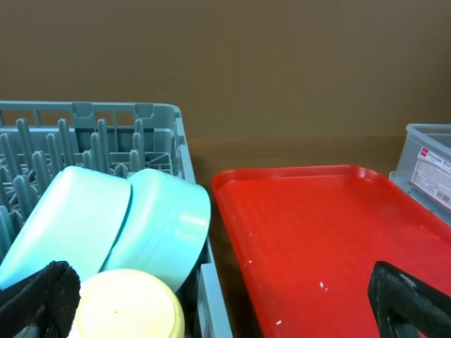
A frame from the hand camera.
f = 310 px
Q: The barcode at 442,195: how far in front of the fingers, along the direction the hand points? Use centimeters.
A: 29.2
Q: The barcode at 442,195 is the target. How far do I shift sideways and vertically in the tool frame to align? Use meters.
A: 0.303 right / 0.145 down
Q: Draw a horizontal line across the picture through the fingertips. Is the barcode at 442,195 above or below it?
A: above
